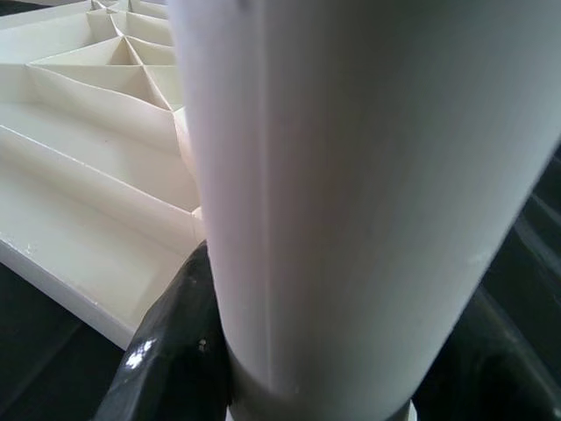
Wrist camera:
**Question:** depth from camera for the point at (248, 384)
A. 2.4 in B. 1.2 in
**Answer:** A

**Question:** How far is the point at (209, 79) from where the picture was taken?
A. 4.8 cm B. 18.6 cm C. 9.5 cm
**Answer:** A

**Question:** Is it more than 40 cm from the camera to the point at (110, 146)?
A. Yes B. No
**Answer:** B

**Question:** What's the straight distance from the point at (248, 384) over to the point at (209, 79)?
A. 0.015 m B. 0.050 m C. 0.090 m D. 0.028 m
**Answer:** B

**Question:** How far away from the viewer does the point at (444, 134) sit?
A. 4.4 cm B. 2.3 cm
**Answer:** A

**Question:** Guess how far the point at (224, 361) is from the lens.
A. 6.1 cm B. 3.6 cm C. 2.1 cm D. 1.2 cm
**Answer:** A

